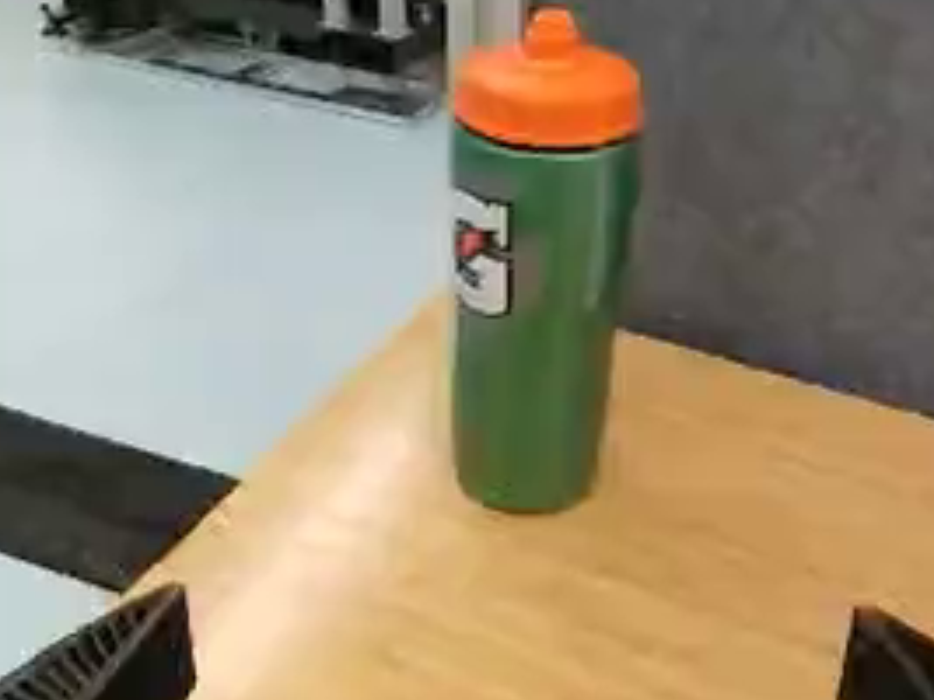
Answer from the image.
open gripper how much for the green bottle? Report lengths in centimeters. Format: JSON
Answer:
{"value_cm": 6.9}
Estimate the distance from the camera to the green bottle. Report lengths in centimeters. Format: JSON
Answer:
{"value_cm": 33.7}
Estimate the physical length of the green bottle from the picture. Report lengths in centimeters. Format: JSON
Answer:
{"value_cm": 22.4}
